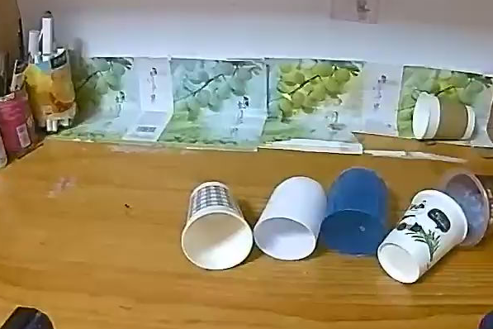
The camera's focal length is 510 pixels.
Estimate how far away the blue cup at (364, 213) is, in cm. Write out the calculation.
True size ~ 6.8 cm
Edge pixels: (326, 205), (388, 218)
Size in the image = sqrt((388 - 326)**2 + (218 - 205)**2) = 63 px
Depth = focal length * true size / size in the image = 510 * 6.8 / 63 = 55.0 cm
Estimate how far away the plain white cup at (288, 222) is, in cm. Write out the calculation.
True size ~ 9.7 cm
Edge pixels: (279, 259), (301, 176)
Size in the image = sqrt((301 - 279)**2 + (259 - 176)**2) = 86 px
Depth = focal length * true size / size in the image = 510 * 9.7 / 86 = 57.5 cm
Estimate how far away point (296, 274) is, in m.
0.523
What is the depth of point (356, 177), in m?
0.579
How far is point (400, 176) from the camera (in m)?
0.679
